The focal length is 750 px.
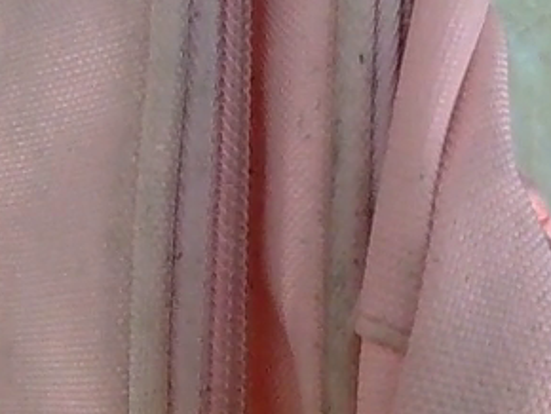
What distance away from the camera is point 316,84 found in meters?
0.09

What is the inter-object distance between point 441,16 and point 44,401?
7.6 cm

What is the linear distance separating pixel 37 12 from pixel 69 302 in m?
0.04

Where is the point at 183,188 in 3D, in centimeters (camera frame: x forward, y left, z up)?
(9.8, 1.2, 0.2)

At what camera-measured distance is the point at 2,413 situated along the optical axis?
11.4 cm

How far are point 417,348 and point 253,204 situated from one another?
0.109 feet

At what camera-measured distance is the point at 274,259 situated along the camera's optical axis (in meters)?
0.09

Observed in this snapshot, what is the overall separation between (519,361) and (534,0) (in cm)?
59.9

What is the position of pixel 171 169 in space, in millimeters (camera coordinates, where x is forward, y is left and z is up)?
(98, 13, 5)

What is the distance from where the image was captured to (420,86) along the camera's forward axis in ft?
0.27

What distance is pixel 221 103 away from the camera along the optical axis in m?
0.10

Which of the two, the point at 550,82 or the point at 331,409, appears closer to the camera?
the point at 331,409

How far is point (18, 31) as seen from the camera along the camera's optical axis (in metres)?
0.12

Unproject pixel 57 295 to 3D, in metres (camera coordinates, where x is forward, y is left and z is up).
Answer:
(0.109, 0.030, -0.013)

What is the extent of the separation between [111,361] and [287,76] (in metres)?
0.04

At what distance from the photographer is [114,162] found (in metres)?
0.10

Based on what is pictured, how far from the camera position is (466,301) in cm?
7.3

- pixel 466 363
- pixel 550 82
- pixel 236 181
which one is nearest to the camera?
pixel 466 363

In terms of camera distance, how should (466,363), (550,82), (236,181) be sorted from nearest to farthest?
(466,363) < (236,181) < (550,82)

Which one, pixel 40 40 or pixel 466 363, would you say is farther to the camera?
pixel 40 40

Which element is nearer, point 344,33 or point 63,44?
point 344,33

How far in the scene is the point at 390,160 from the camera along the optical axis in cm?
8.3

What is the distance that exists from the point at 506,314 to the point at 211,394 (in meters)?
0.04
